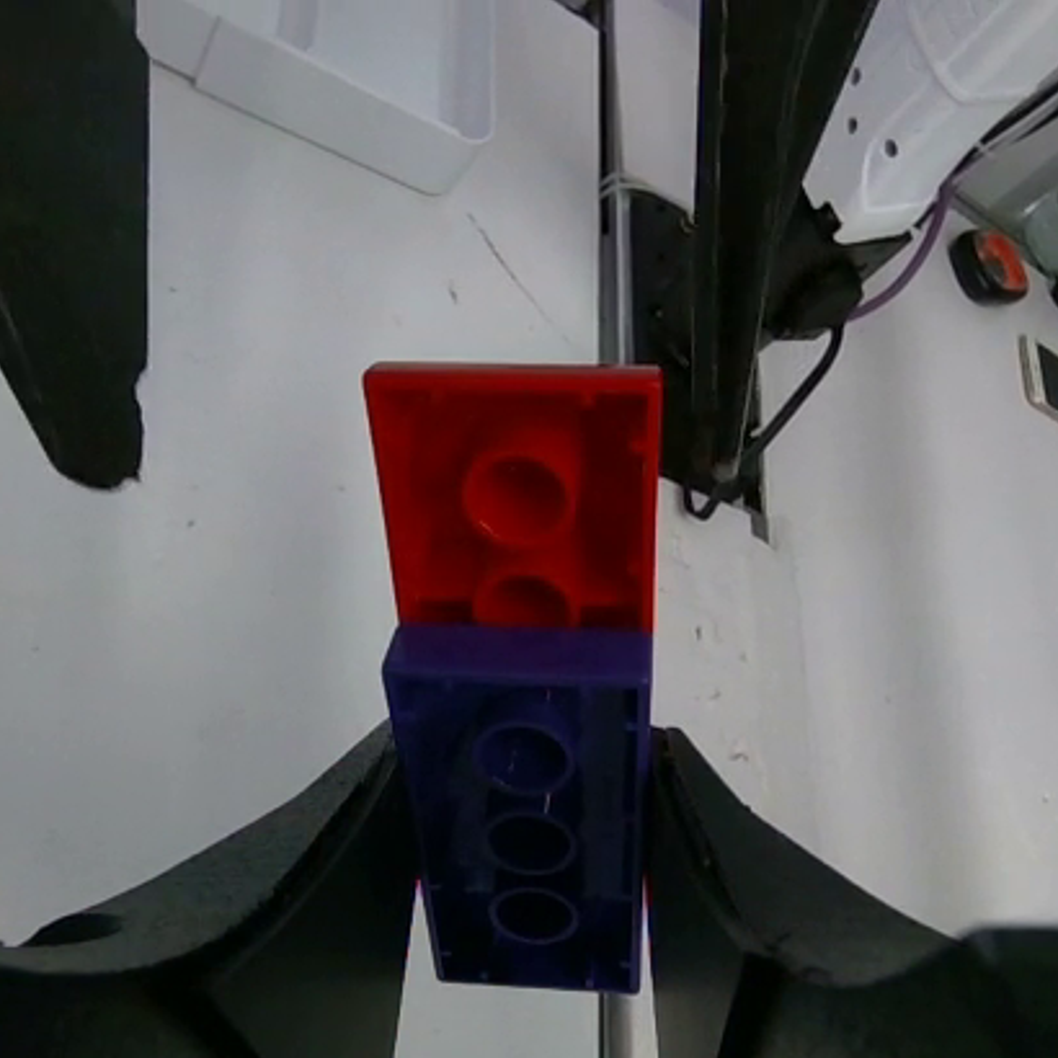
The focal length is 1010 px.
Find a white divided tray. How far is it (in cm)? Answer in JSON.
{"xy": [396, 50], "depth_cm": 53.9}
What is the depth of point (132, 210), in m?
0.134
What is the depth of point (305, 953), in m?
0.084
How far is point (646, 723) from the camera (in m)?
0.117
